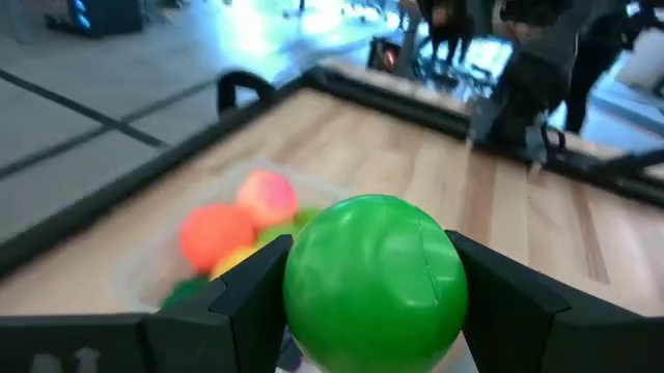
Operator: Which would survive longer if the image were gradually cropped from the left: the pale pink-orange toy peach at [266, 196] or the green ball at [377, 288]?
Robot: the green ball
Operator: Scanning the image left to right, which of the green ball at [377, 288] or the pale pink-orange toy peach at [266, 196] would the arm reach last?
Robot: the green ball
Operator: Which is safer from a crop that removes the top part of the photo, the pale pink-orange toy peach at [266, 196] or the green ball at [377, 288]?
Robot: the green ball
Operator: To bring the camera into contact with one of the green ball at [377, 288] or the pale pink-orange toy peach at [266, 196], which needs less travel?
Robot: the green ball
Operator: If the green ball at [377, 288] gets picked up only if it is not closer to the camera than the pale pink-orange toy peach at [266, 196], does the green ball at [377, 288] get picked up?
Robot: no
